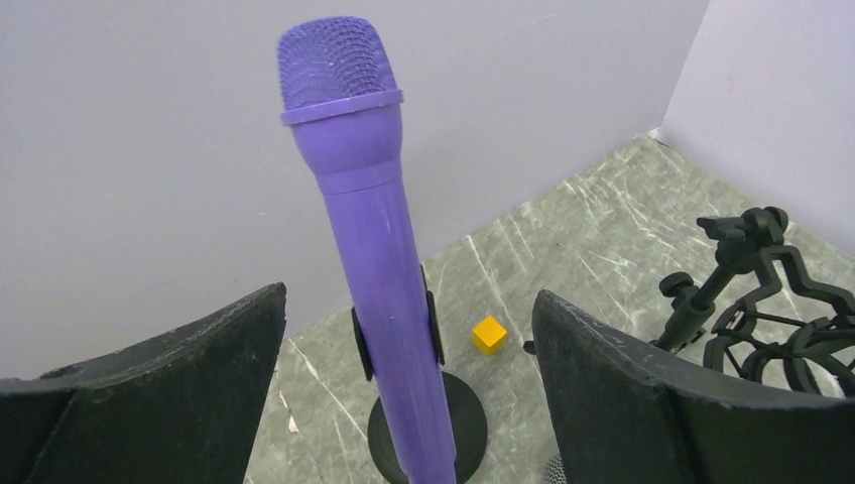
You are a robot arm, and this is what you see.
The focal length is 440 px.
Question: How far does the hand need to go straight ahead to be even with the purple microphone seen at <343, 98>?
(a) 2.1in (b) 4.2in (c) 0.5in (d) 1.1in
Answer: a

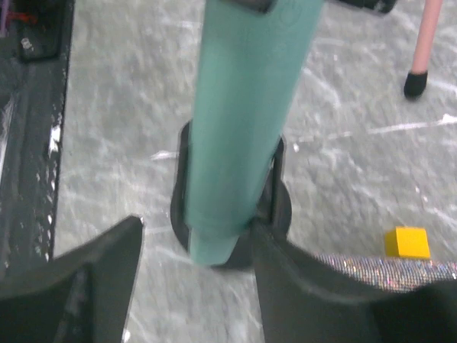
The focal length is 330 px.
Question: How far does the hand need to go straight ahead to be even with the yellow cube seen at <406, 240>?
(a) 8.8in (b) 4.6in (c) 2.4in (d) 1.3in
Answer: c

